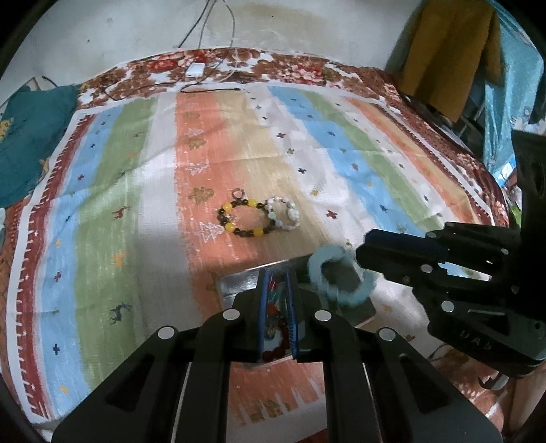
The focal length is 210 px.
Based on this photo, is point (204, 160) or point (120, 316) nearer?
point (120, 316)

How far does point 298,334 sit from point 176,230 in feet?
0.829

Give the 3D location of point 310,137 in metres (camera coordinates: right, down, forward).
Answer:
(0.079, -0.206, 0.457)

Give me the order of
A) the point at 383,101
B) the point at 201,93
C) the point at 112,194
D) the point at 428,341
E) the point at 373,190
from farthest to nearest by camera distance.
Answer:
the point at 383,101, the point at 201,93, the point at 373,190, the point at 112,194, the point at 428,341

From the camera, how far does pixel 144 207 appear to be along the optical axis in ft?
0.920

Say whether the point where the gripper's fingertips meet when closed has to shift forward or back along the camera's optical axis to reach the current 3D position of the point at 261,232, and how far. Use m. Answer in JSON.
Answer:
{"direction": "forward", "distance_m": 0.163}

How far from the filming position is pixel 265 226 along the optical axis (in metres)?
0.306

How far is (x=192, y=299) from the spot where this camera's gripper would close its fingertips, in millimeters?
147

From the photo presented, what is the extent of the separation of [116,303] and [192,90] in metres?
0.631

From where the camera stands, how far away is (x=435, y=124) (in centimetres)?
83.8

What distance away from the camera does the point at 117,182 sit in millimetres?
277

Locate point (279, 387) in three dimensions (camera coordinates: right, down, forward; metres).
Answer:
(0.003, 0.177, 0.178)

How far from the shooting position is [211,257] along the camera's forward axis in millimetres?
260

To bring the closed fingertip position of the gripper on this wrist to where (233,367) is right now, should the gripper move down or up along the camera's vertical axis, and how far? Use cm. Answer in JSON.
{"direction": "down", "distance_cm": 12.0}

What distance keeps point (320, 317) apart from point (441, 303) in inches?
2.26

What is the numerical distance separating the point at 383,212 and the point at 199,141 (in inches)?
15.35

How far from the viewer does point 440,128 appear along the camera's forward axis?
2.713 feet

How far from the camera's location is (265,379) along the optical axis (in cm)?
18.4

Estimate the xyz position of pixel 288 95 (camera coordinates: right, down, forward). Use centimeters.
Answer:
(4.0, -44.0, 61.3)

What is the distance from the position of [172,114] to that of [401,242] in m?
0.556

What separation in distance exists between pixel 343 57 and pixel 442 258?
4.271ft

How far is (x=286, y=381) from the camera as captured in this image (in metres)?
0.183

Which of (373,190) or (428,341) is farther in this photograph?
(373,190)

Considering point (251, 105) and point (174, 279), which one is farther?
point (251, 105)

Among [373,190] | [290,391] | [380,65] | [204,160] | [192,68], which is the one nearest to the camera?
[290,391]

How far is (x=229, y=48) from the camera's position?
2.246 ft

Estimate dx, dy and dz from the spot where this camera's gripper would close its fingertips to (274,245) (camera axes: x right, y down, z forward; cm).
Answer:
(-0.3, -0.7, 16.0)
